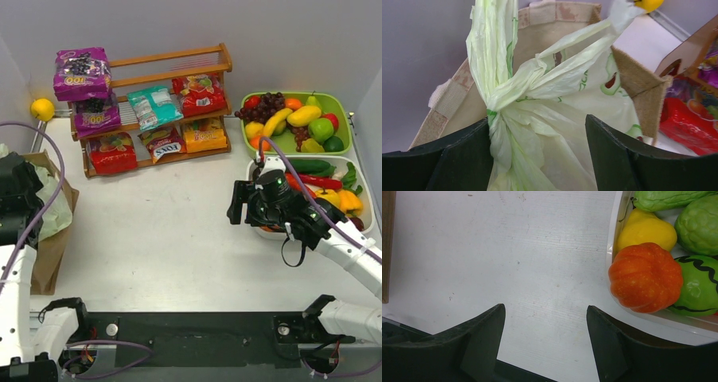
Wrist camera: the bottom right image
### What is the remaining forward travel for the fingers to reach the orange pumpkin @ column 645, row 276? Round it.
0.04 m

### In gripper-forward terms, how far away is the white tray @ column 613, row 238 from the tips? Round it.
0.11 m

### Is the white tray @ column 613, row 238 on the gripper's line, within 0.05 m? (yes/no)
no

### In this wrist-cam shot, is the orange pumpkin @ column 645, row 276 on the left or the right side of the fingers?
right

